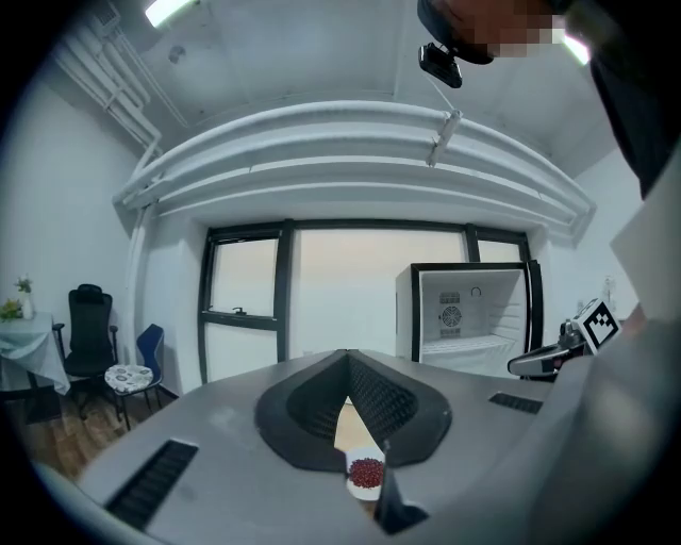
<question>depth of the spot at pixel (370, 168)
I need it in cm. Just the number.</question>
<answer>102.2</answer>
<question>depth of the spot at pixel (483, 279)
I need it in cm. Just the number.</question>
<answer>48.5</answer>
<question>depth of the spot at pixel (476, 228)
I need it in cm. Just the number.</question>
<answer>126.0</answer>
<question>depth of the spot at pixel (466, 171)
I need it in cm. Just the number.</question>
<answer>91.8</answer>
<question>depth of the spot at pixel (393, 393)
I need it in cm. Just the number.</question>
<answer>6.6</answer>
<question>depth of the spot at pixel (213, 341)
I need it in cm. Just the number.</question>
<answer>121.9</answer>
